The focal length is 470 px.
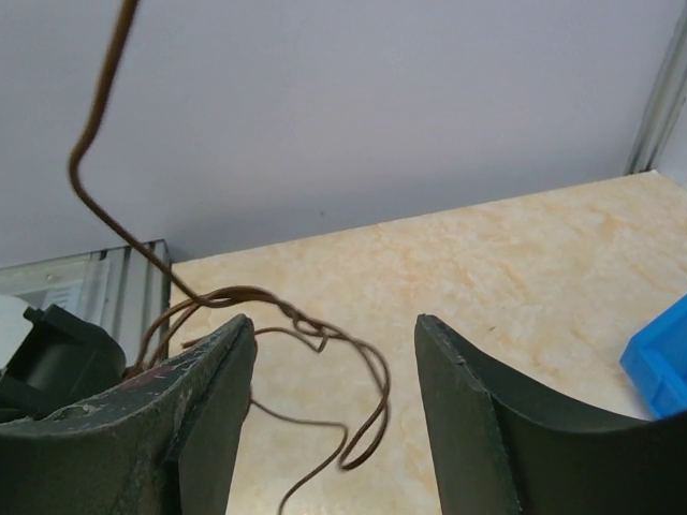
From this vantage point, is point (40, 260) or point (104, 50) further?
point (40, 260)

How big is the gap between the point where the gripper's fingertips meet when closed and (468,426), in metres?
0.066

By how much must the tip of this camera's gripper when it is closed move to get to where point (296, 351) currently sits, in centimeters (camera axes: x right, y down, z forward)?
(-4.3, 7.0, 30.4)

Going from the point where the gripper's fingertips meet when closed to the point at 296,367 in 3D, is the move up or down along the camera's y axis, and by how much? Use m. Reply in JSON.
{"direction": "down", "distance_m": 0.083}

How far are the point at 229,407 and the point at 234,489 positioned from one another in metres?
0.283

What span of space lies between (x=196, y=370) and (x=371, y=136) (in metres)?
0.530

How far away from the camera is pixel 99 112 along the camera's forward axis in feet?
1.623

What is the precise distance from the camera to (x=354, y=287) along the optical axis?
0.522 meters

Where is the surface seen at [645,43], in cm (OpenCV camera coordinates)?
(40.6, -28.7, 61.2)

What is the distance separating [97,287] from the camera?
53.6 cm

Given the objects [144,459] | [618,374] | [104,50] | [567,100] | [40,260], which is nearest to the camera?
[144,459]

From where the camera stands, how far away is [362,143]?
0.592 m

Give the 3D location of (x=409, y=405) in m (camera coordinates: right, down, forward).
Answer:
(0.058, 0.128, 0.401)

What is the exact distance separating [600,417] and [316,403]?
0.359 meters

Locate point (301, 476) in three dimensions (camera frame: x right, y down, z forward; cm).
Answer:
(-3.3, 17.0, 35.6)

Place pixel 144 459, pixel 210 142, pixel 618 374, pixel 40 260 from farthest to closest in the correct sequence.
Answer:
1. pixel 40 260
2. pixel 210 142
3. pixel 618 374
4. pixel 144 459

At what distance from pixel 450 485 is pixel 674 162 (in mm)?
765

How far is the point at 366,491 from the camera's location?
1.132ft

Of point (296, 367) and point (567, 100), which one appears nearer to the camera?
point (296, 367)

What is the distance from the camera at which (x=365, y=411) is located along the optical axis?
1.308 ft

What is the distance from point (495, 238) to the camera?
0.576m

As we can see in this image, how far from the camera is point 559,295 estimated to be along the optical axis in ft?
1.615

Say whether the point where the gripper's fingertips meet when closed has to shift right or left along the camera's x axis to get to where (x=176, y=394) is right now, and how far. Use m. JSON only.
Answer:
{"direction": "left", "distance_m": 0.028}

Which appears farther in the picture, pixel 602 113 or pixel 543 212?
pixel 602 113

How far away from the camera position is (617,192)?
642mm

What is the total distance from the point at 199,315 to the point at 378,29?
1.220ft

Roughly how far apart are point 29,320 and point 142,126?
29.8 cm
